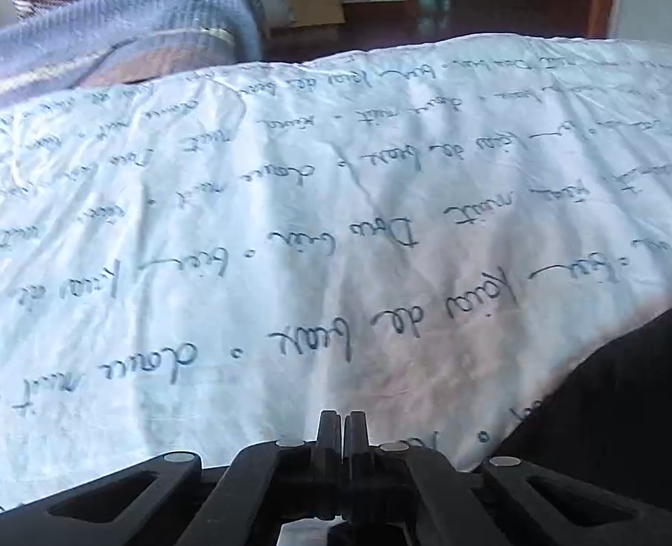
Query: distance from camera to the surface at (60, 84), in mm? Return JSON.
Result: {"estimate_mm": 606}
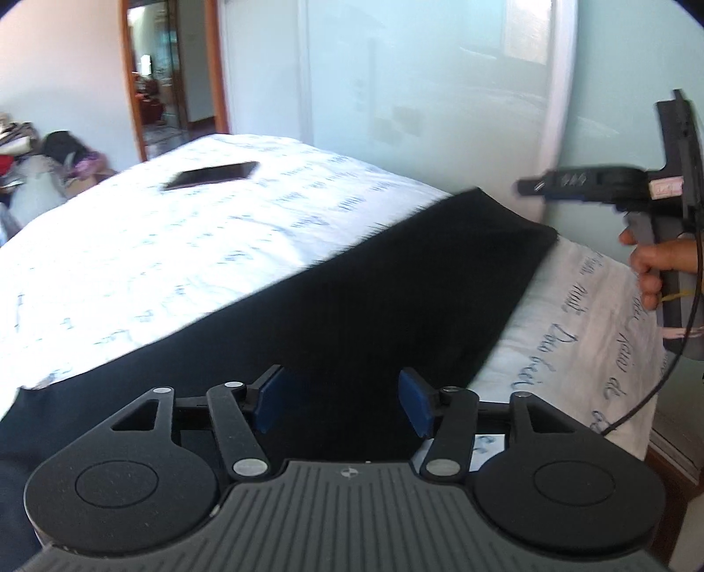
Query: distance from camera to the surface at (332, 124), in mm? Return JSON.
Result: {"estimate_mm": 867}
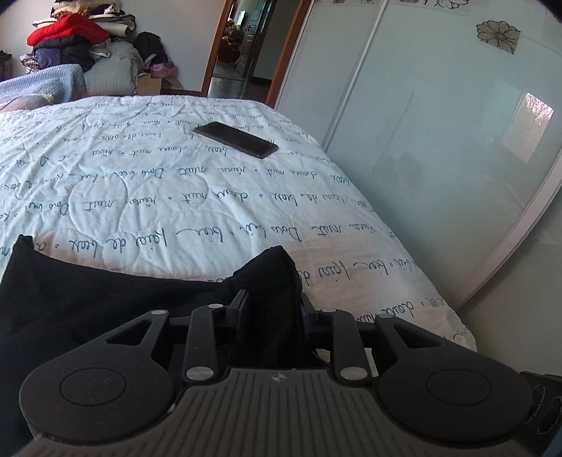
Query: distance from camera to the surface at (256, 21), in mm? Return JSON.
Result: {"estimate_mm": 3164}
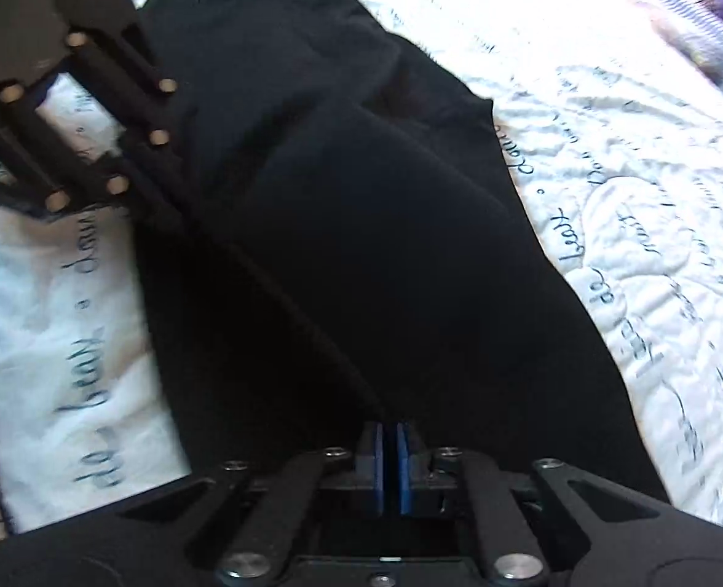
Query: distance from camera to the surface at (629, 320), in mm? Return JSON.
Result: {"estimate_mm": 237}
